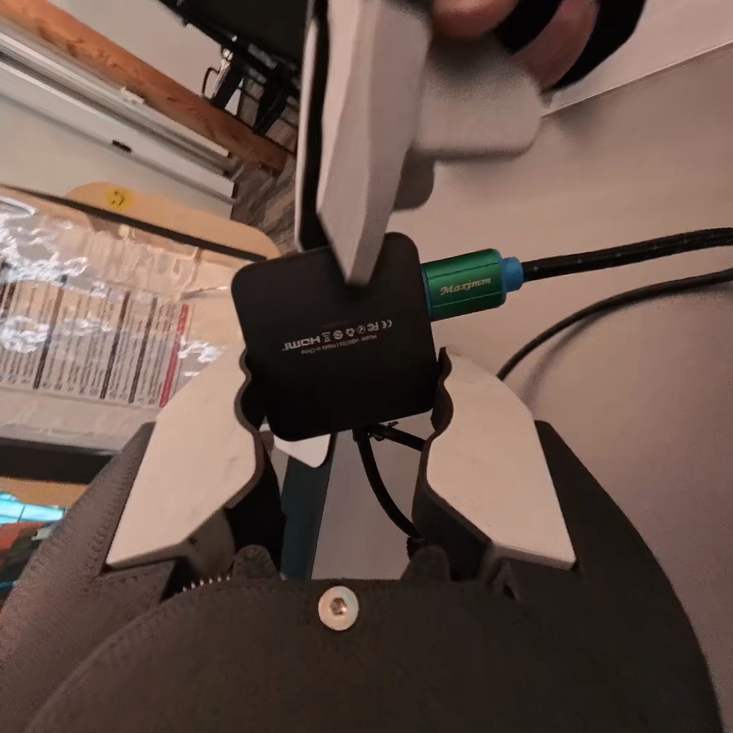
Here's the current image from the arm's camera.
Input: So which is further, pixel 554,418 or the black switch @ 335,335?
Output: Comparing pixel 554,418 with the black switch @ 335,335, the object at greater depth is pixel 554,418.
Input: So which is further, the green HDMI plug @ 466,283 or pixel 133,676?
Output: Comparing the green HDMI plug @ 466,283 with pixel 133,676, the object at greater depth is the green HDMI plug @ 466,283.
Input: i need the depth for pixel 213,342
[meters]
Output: The distance from the camera to pixel 213,342 is 0.384 m.
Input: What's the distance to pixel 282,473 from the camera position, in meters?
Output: Along the camera's viewing axis, pixel 282,473 is 0.558 m out.
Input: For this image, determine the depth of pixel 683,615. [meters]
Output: The distance between the lens and pixel 683,615 is 0.056 m.
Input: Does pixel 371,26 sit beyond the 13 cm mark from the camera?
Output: No
